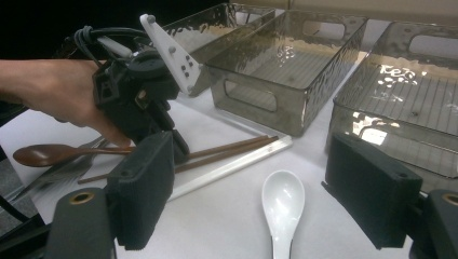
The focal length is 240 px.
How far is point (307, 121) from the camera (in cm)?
30.4
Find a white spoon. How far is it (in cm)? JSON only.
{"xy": [283, 193], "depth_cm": 24.0}
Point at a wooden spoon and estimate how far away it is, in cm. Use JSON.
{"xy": [37, 155], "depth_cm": 29.5}
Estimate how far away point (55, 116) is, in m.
0.23
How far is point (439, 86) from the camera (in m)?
0.35
